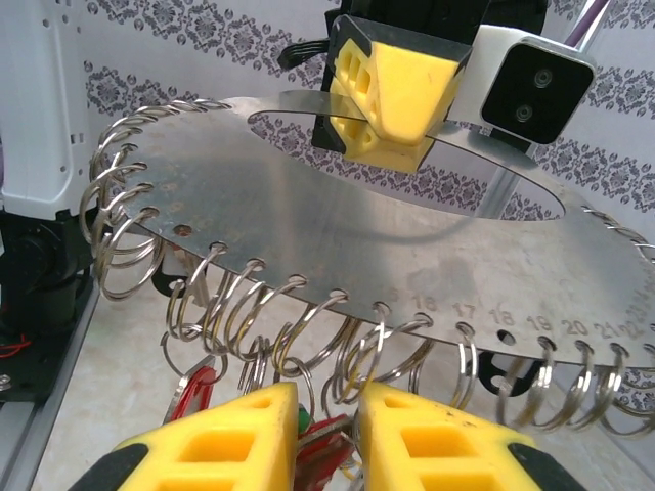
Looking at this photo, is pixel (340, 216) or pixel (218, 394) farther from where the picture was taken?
Farther: pixel (218, 394)

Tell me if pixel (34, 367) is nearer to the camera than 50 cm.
yes

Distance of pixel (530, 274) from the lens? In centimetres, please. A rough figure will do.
I'd say 11 cm.

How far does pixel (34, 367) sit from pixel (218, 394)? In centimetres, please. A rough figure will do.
Around 17 cm, point to point.

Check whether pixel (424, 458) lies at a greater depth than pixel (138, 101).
no

